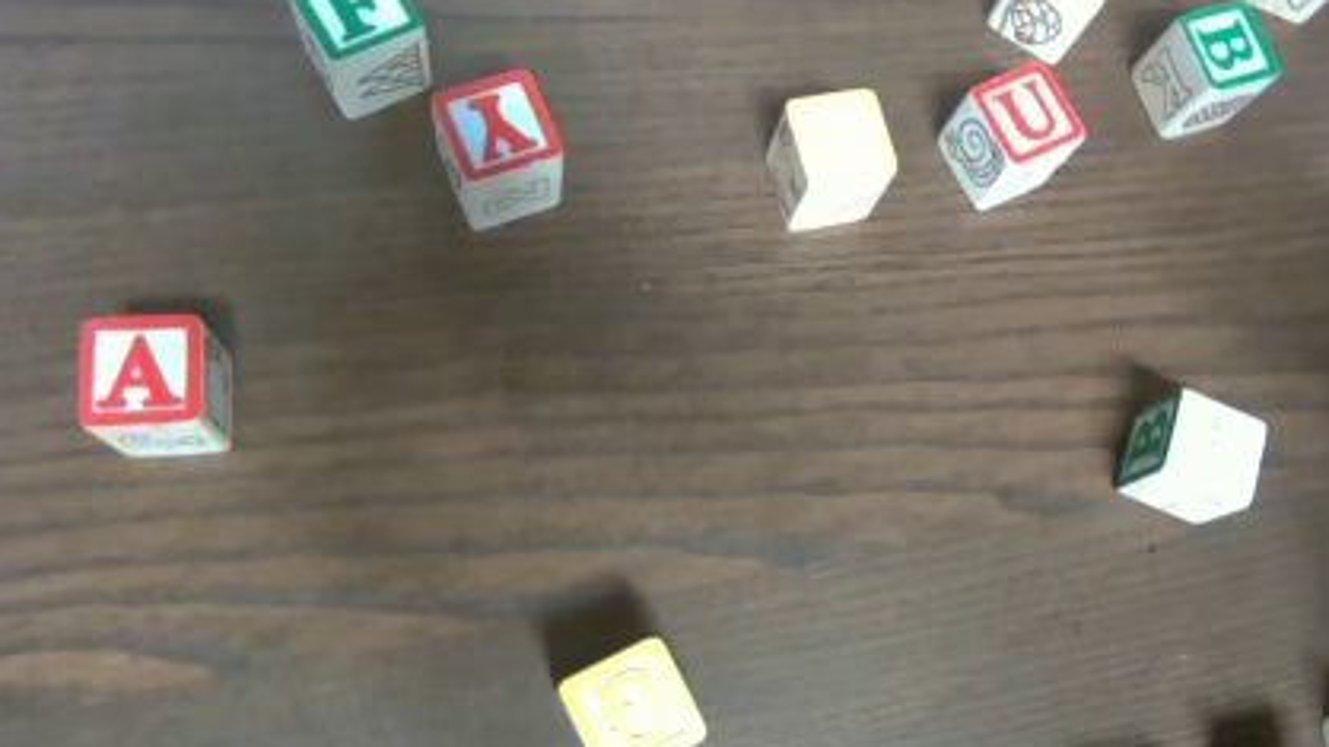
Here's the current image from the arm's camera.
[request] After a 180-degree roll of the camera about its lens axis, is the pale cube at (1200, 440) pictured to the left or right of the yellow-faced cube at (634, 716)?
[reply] left
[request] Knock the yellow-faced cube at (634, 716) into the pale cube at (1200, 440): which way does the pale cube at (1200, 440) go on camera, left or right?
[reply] right
